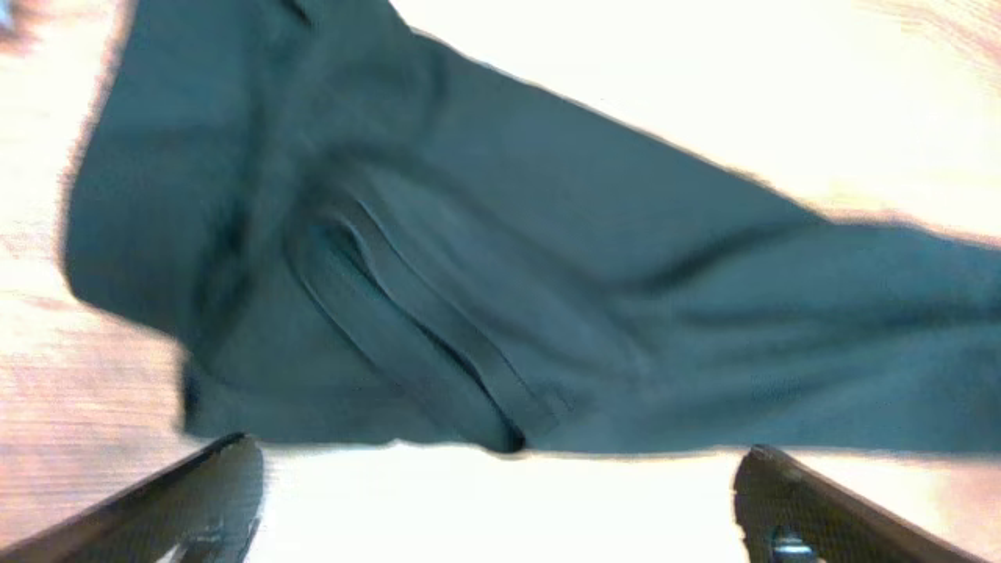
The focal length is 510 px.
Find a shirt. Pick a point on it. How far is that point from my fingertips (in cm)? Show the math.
Where the fingertips would meet: at (498, 463), depth ≈ 9.5 cm
Shirt: at (516, 297), depth ≈ 25.9 cm
Forward = object depth − fingertip depth = 25.9 − 9.5 = 16.4 cm
Right of the fingertips ≈ 0.8 cm
Down from the fingertips ≈ -2.6 cm
Distance = √(forward² + right² + down²) = √(16.4² + 0.8² + (-2.6)²) = 16.6 cm
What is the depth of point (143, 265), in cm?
21.0
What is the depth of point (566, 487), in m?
0.282
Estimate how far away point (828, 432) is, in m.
0.334
